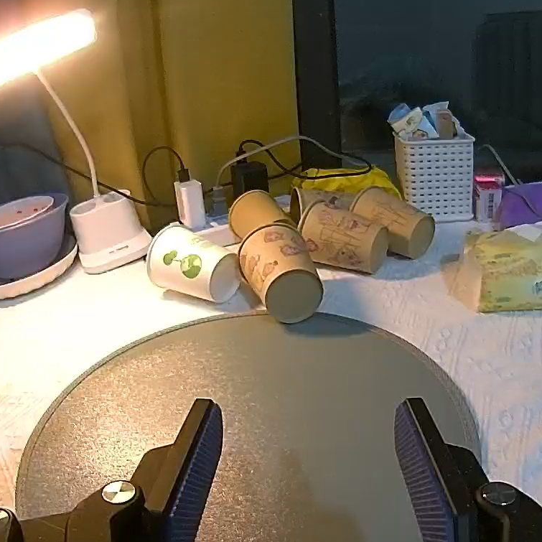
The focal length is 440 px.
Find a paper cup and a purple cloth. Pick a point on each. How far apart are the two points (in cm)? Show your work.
Paper cup: at (279, 271), depth ≈ 37.1 cm
Purple cloth: at (527, 203), depth ≈ 52.9 cm
Offset in the image plane ≈ 33.0 cm
Depth offset = 52.9 − 37.1 = 15.8 cm
Straight-line distance = √(offset in the image plane² + depth offset²) = √(33.0² + 15.8²) = 36.6 cm
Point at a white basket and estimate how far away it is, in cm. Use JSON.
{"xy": [435, 171], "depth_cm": 55.3}
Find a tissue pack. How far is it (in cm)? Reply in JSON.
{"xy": [527, 265], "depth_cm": 36.3}
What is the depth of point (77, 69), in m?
0.454
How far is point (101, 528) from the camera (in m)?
0.063
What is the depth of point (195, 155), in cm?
57.6
